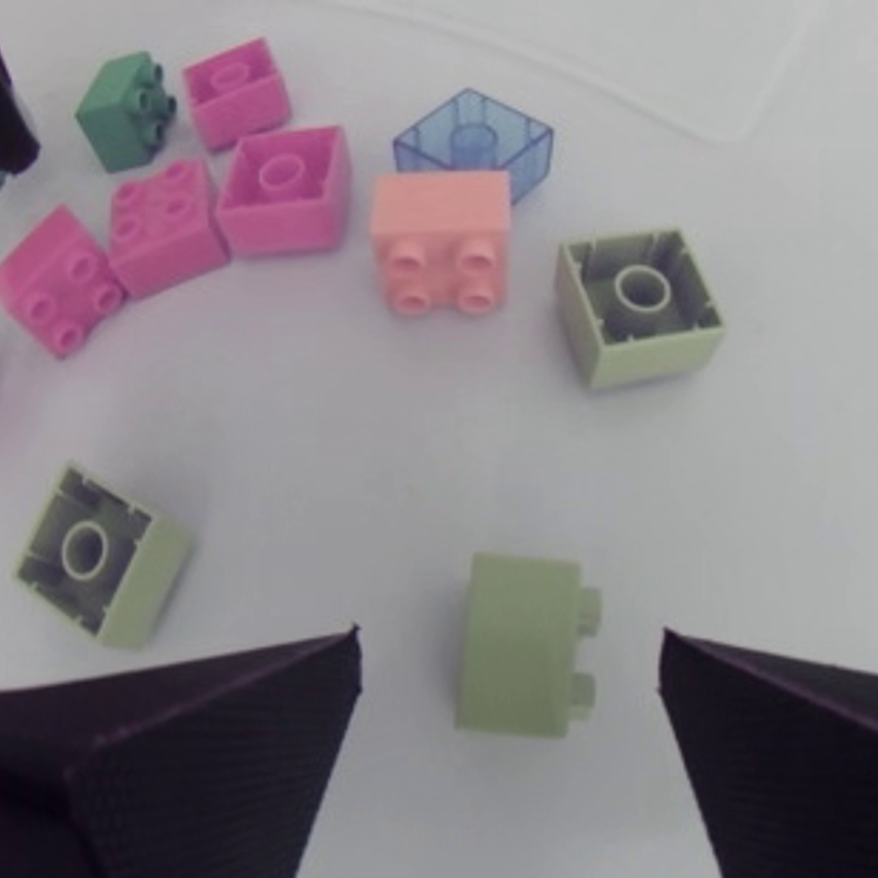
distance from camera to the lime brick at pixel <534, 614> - 11.1 centimeters
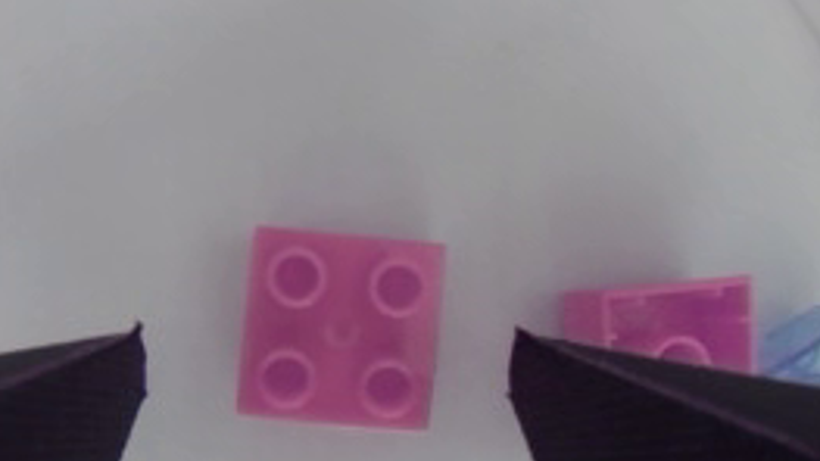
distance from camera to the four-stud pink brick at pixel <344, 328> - 11.0 centimeters
